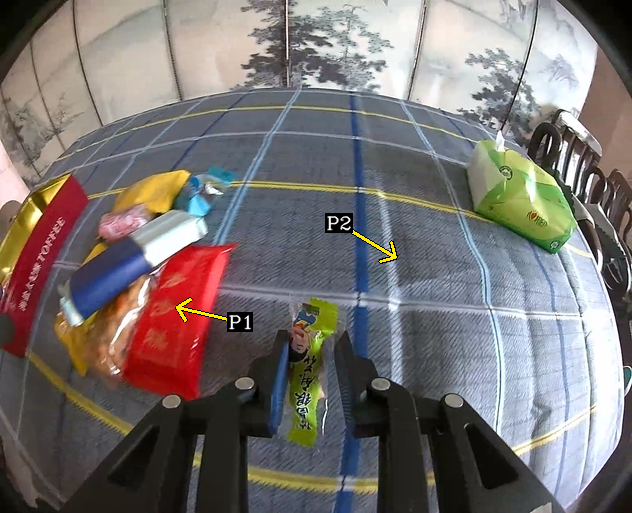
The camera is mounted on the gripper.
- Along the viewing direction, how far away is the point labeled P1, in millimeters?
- about 129mm
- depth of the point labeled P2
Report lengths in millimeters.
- about 166mm
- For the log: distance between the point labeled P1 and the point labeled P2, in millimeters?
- about 148mm
